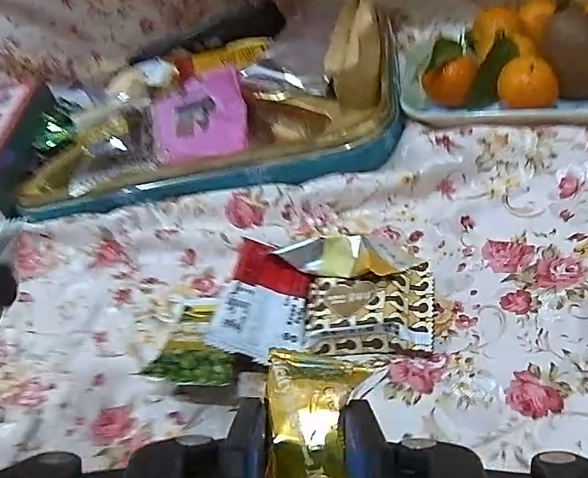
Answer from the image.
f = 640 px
How far does the camera sit from point (178, 290)?
Answer:
That's 38.5 cm.
Has point (263, 363) got more than 50 cm of space between it and the camera?
Answer:
nope
I need to know if point (124, 278) is closer than 93 cm to the camera.
Answer:
yep
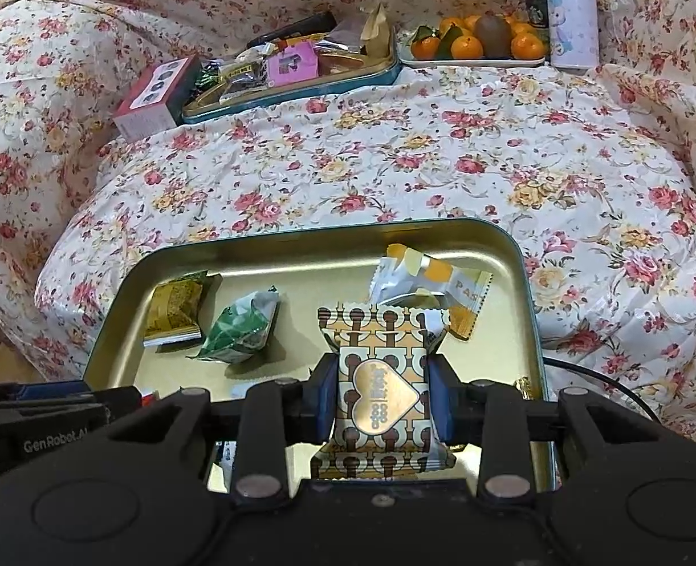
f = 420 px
How far does the camera sit from point (93, 125)?
Answer:
That's 53.4 cm.
Has point (37, 203) got more than 100 cm of space between it and the camera?
Answer:
nope
I need to know if point (428, 180) is closer than 20 cm to the camera.
Answer:
nope
